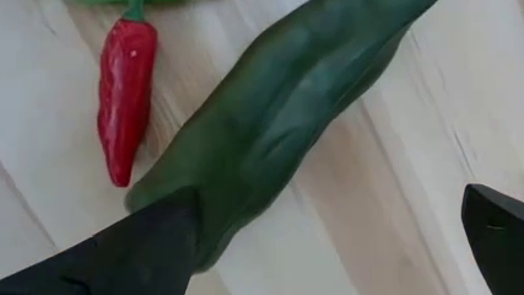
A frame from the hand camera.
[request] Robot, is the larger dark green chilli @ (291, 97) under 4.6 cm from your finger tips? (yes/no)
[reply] yes
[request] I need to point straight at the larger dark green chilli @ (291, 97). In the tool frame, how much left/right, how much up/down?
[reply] left by 1.3 cm, up by 2.4 cm
